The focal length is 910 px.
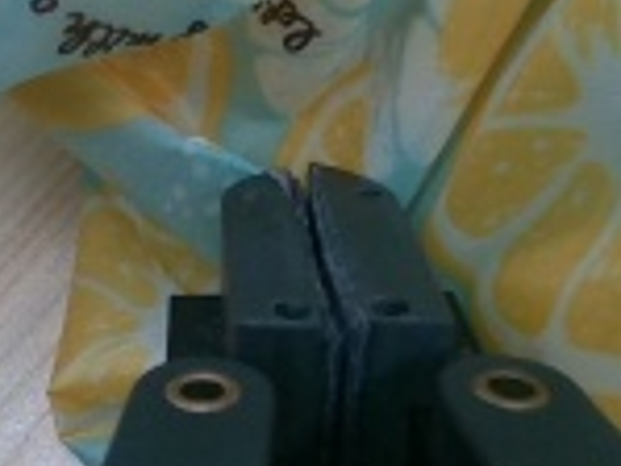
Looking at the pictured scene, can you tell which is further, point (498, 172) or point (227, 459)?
point (498, 172)

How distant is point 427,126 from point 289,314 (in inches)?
1.39

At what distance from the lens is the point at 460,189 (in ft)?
0.33

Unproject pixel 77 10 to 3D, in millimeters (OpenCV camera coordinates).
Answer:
(-30, -29, 114)

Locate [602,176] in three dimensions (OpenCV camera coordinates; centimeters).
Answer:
(2.8, -0.6, 9.2)

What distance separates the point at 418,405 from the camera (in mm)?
81

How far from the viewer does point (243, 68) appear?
0.12 meters

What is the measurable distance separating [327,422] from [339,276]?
1.4cm

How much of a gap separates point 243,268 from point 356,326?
0.01 meters

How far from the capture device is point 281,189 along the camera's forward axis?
10.9 cm

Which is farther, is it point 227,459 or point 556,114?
point 556,114

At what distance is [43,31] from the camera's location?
114mm

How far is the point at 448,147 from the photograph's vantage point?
106mm

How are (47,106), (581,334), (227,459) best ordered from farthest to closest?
1. (47,106)
2. (581,334)
3. (227,459)

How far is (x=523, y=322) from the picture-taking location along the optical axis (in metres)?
0.09

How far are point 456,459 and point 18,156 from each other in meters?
0.09

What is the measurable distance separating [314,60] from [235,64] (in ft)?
0.03

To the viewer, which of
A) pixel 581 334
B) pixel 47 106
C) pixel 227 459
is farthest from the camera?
pixel 47 106

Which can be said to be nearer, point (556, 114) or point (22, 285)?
point (556, 114)

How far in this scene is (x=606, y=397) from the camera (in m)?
0.09

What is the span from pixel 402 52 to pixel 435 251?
37 millimetres

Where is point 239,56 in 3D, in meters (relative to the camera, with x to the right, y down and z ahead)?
(-0.010, -0.024, 0.122)

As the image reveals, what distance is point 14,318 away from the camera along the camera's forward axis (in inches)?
4.97
